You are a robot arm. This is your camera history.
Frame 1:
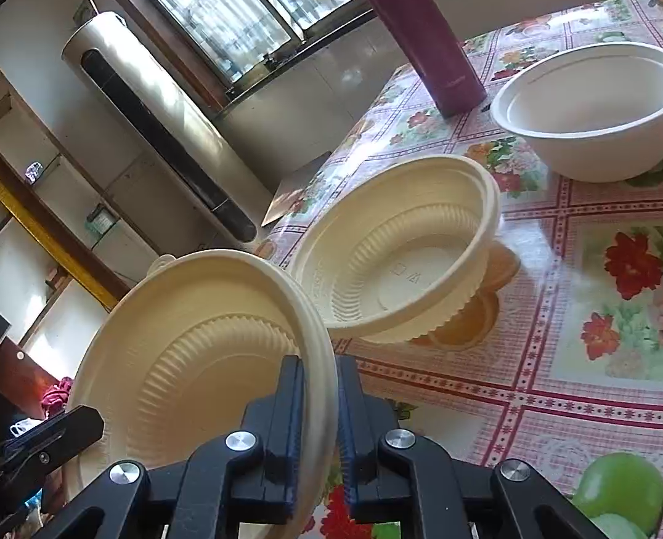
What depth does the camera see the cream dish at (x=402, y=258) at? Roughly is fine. 0.27 m
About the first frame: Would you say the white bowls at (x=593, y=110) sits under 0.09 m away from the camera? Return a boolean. false
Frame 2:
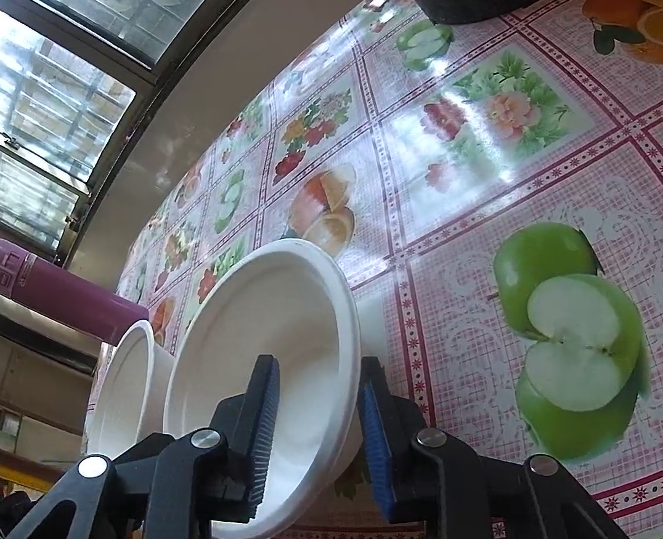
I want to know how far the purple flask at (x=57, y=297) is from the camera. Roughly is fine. 0.35 m
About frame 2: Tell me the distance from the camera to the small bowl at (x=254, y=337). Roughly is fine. 0.19 m
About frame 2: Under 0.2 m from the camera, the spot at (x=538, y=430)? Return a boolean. true
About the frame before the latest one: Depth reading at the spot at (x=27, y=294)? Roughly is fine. 1.50 m
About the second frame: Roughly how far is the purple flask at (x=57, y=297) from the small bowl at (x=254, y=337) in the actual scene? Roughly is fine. 0.32 m
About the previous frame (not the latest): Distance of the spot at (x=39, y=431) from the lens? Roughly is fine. 0.12 m
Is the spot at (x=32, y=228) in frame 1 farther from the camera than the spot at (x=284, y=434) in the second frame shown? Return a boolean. true
